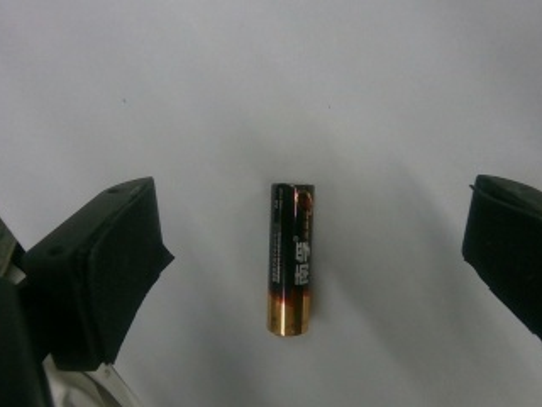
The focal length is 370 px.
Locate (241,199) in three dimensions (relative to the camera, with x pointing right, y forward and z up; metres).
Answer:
(-0.010, 0.132, 0.002)

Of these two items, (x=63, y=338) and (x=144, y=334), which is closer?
(x=63, y=338)

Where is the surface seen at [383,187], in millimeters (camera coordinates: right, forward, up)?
(38, 123, 5)

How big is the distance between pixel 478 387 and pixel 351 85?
0.113m

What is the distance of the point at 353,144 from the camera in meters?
0.124

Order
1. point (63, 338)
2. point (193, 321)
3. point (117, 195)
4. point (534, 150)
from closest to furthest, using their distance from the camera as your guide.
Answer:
point (63, 338) < point (117, 195) < point (534, 150) < point (193, 321)

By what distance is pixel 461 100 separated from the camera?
117 millimetres

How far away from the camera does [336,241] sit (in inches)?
5.03

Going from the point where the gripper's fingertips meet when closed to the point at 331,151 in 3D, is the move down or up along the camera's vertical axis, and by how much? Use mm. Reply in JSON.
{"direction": "up", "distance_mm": 24}

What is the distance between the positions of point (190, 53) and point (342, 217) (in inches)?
3.08

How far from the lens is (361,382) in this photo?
13.1 cm

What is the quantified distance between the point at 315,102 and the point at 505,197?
0.220ft

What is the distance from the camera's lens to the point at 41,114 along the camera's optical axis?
0.141 meters

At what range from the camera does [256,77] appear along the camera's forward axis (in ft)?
0.416

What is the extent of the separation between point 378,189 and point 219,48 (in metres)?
0.073

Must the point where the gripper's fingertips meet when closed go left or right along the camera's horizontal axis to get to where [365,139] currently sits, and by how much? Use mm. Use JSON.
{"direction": "right", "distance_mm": 18}

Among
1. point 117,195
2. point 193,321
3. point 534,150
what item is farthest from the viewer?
point 193,321

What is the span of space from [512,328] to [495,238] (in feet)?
0.201

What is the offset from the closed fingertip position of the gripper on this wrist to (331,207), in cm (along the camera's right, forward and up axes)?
(0.8, 1.5, 0.5)

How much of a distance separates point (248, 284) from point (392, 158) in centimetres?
6.7

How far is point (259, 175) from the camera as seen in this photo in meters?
0.130

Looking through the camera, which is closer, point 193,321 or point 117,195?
point 117,195

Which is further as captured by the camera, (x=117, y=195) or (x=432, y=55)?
(x=432, y=55)

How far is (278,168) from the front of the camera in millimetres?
129

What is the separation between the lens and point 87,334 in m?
0.067

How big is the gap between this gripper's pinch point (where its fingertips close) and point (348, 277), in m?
0.029

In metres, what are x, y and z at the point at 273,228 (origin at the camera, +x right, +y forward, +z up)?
(0.001, 0.119, -0.008)
